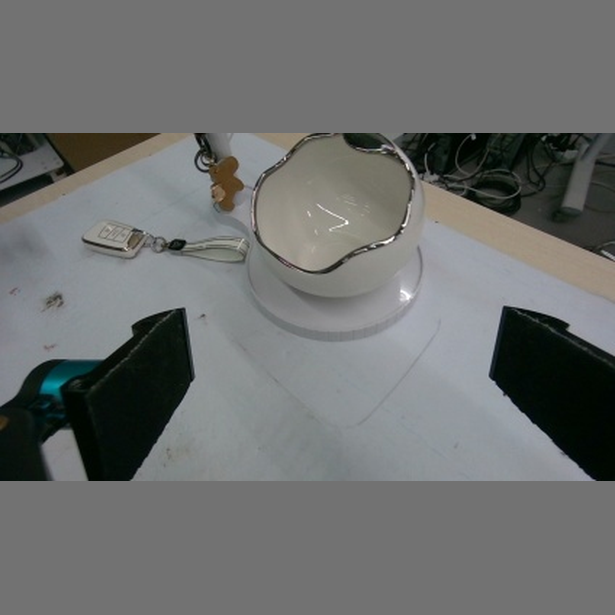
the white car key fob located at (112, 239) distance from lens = 332 millimeters
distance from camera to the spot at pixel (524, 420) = 219 millimeters
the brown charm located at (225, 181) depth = 318 millimeters
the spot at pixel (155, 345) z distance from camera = 74 millimeters
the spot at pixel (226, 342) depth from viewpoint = 269 millimeters
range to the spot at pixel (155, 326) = 75 millimeters
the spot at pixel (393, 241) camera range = 204 millimeters
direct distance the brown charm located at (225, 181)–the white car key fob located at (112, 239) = 136 millimeters
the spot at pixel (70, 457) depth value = 222 millimeters
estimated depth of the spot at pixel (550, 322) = 79 millimeters
